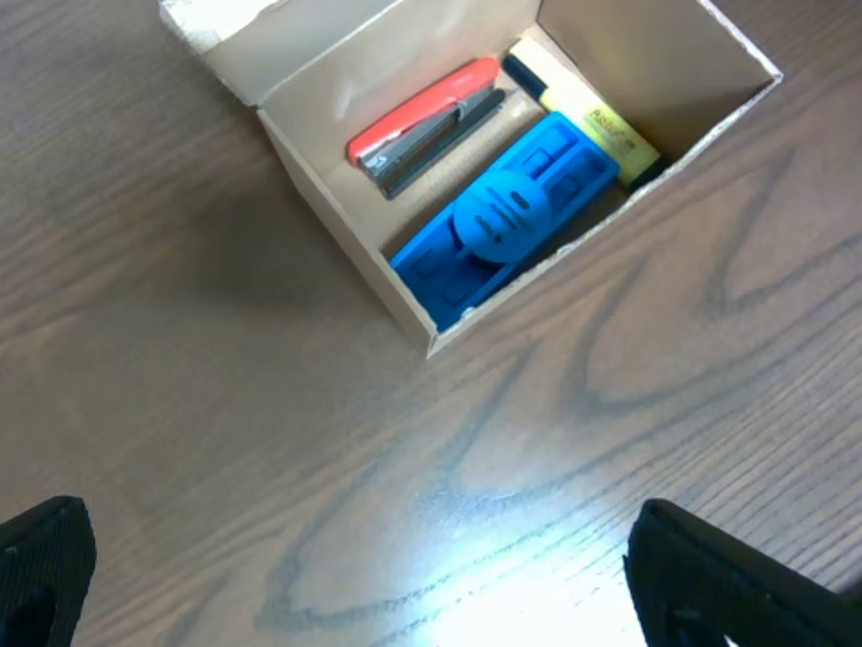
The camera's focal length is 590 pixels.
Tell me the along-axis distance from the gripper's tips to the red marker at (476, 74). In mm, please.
305 mm

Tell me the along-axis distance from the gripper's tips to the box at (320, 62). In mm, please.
218 mm

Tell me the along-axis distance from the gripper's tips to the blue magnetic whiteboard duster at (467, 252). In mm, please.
236 mm

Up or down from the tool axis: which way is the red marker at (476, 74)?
up

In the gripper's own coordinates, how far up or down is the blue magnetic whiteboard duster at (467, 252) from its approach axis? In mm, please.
down: 34 mm

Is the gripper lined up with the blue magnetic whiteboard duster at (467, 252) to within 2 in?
no

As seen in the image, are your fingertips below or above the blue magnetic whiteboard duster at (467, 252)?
below

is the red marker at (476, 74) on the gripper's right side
yes

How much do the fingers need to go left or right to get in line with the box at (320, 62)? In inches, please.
left: 0.6 in

